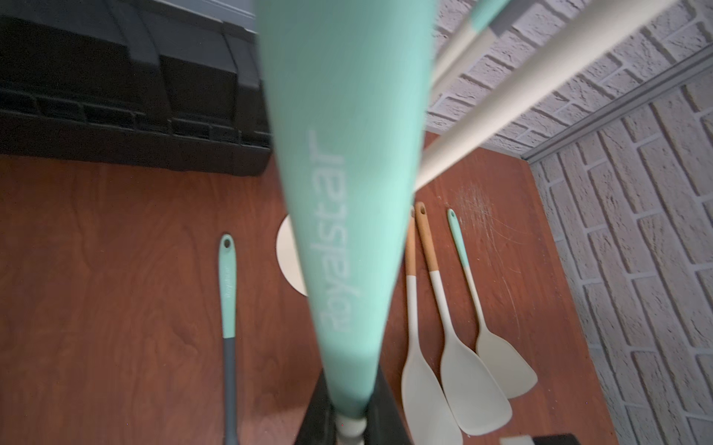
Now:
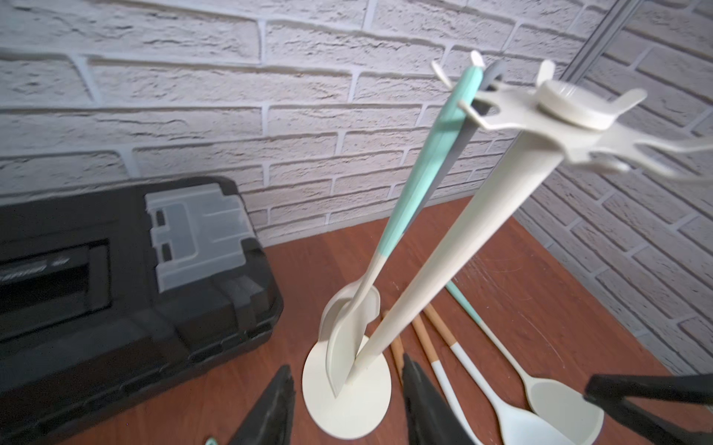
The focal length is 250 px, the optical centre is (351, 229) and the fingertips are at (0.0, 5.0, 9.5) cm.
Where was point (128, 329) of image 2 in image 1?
[99, 14]
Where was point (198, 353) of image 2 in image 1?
[181, 124]
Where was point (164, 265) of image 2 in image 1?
out of view
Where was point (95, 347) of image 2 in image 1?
[51, 13]
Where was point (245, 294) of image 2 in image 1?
[253, 72]
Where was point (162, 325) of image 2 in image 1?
[146, 43]
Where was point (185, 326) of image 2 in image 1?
[174, 68]
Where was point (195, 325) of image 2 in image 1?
[186, 77]
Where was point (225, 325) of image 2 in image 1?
[220, 108]
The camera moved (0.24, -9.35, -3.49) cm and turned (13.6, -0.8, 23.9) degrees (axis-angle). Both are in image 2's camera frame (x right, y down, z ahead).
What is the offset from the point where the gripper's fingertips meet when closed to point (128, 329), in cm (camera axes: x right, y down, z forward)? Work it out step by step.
Same point in image 1: (99, 14)
Lens distortion: small, but non-square pixels can throw off triangulation
Estimated depth ≈ 21.7 cm
Right of the camera ≈ -19.4 cm
Down from the camera ≈ 8.1 cm
Offset = (right, down, depth) − fingertips = (-19.4, 8.1, 21.7) − (0.0, 5.0, 9.5) = (-19.4, 3.1, 12.2) cm
Is that point where the fingertips would close? no
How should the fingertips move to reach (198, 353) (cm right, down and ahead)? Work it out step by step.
Same point in image 1: (181, 124)
Lens distortion: small, but non-square pixels can throw off triangulation
Estimated depth ≈ 27.2 cm
Right of the camera ≈ -16.6 cm
Down from the camera ≈ 12.7 cm
Offset = (right, down, depth) − fingertips = (-16.6, 12.7, 27.2) − (0.0, 5.0, 9.5) = (-16.6, 7.7, 17.7) cm
Is that point where the fingertips would close? no
